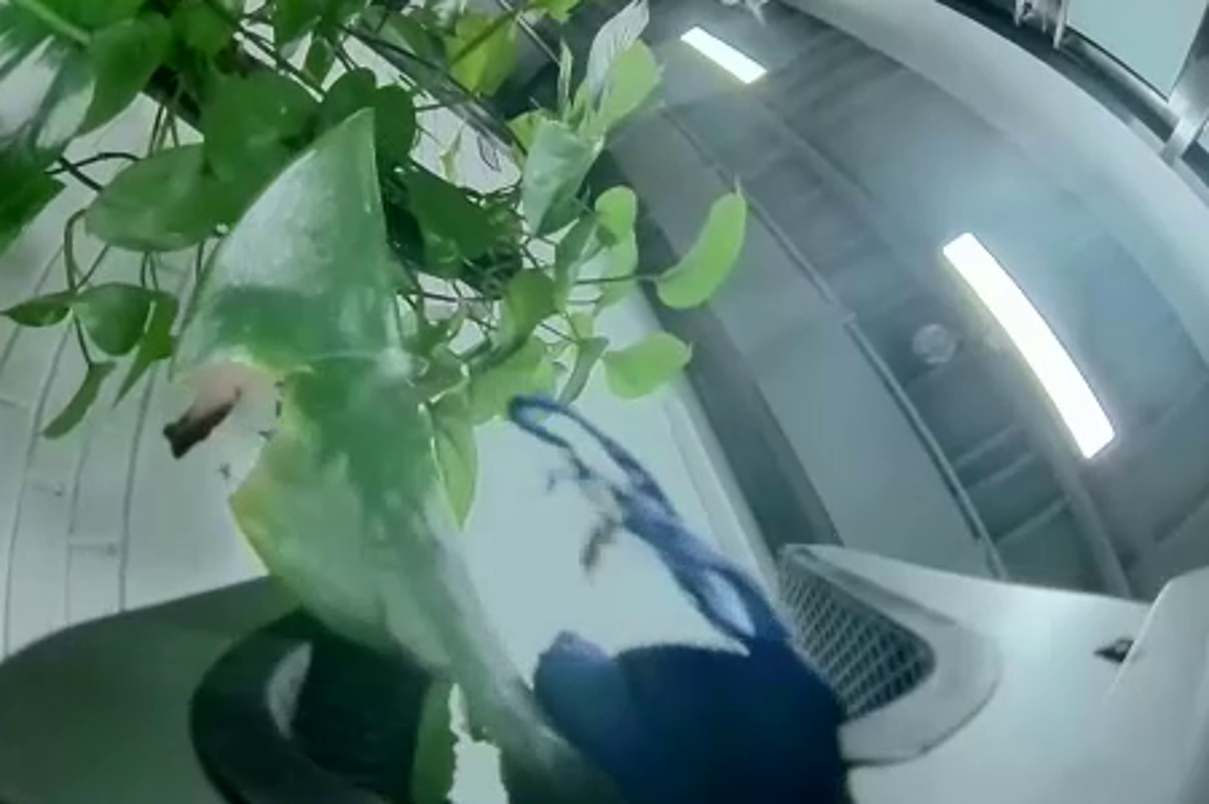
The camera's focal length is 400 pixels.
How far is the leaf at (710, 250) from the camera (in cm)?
48.9
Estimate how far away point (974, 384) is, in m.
1.785
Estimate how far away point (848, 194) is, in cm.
250.4
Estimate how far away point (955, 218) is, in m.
2.091
